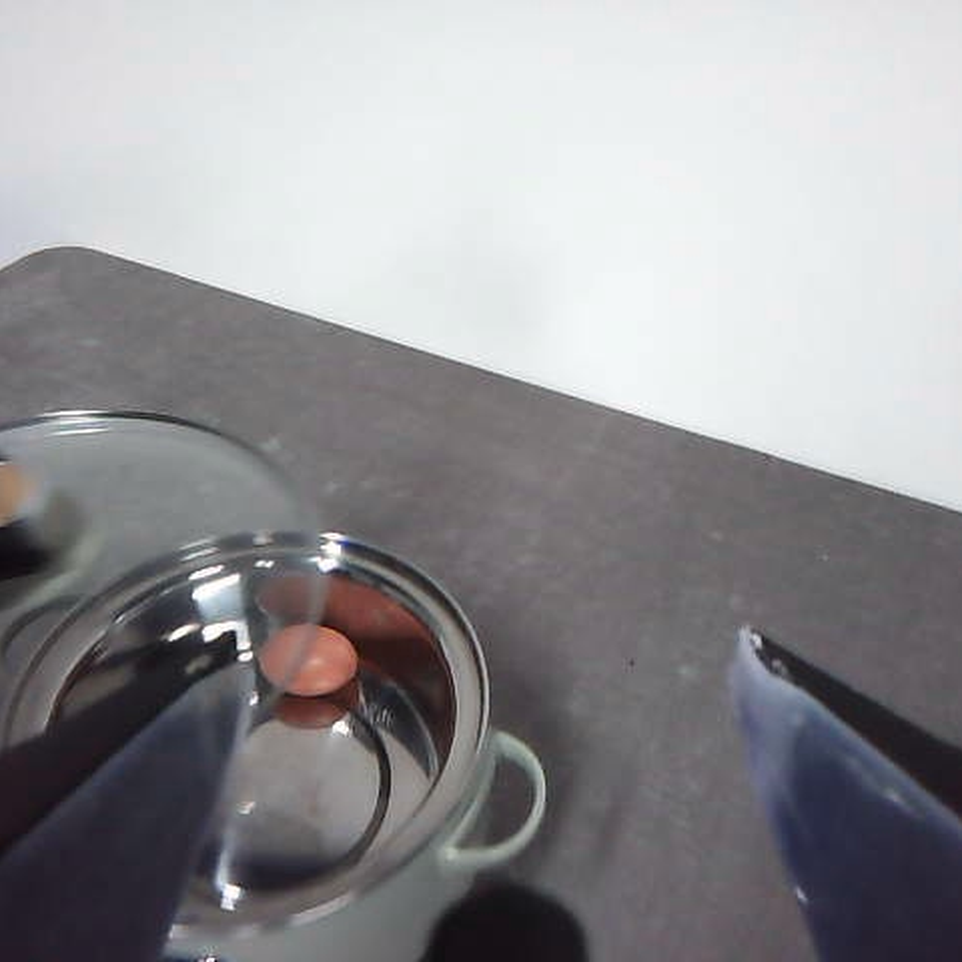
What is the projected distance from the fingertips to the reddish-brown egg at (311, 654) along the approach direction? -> 14.3 in
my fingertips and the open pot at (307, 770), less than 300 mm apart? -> no
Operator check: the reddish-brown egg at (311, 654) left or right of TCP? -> left
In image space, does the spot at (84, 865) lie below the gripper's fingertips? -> yes
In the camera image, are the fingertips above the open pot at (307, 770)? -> yes
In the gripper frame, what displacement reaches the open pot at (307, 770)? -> left: 4.3 in / down: 11.1 in / forward: 12.6 in
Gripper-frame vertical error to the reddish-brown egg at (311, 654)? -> down: 9.1 in
